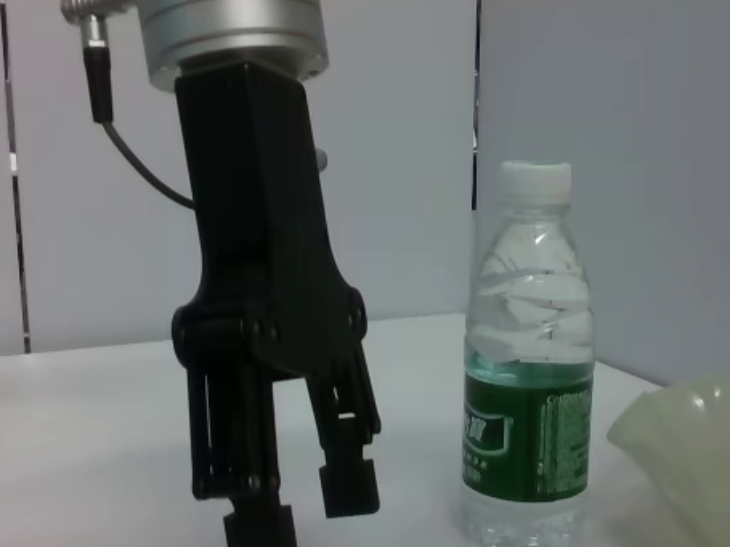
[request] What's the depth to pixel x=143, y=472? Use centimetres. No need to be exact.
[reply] About 55 cm from the camera.
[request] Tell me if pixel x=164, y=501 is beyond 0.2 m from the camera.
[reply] yep
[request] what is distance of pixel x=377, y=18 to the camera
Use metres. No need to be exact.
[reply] The depth is 0.87 m.
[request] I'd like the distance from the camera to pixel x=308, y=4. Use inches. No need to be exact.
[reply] It's roughly 13 in from the lens.
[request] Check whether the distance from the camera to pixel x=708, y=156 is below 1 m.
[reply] yep
